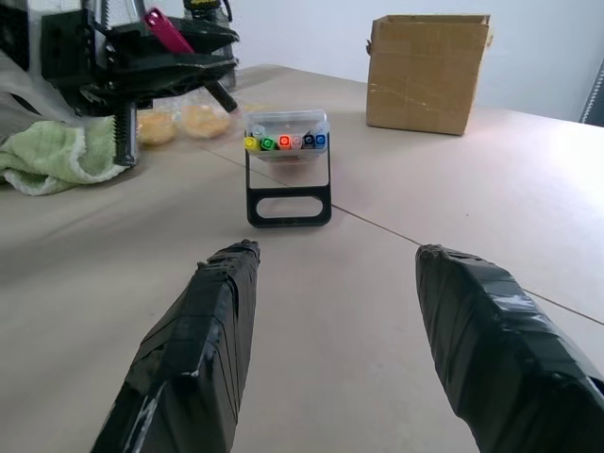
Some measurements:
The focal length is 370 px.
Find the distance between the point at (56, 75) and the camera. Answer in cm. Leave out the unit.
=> 20.6
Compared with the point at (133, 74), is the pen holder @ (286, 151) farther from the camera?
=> yep
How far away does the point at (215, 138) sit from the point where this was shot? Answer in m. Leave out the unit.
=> 0.498
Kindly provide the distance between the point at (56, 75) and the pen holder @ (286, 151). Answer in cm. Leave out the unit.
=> 18.1
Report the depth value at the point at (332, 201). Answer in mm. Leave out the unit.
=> 353
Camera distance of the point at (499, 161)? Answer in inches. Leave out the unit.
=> 16.4
